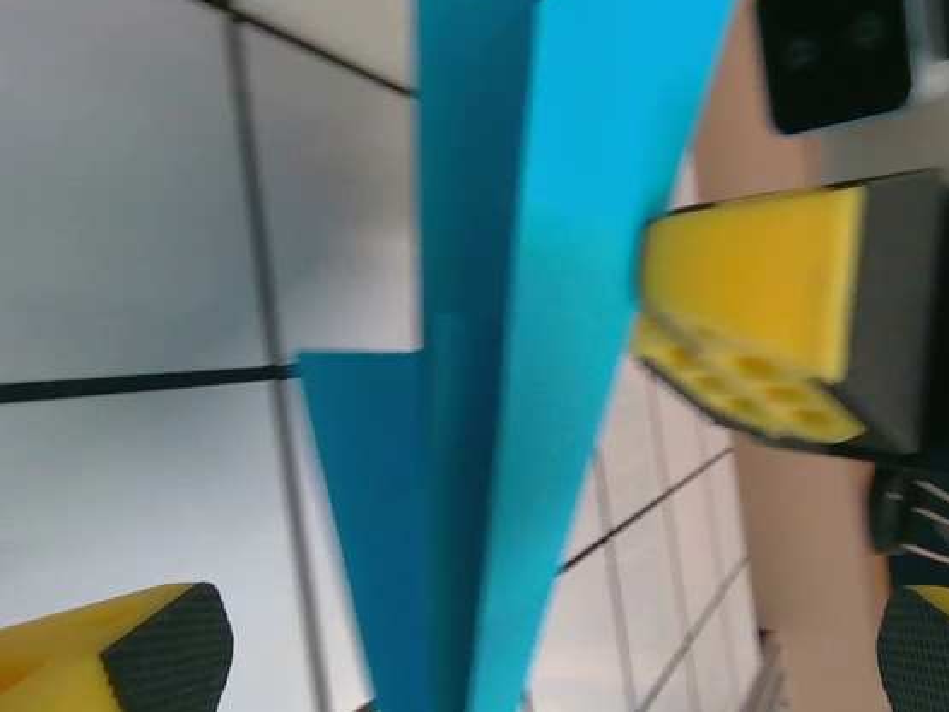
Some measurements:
Right now, the thin teal-blue paper sheet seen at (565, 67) is 7.9cm from the gripper tips.
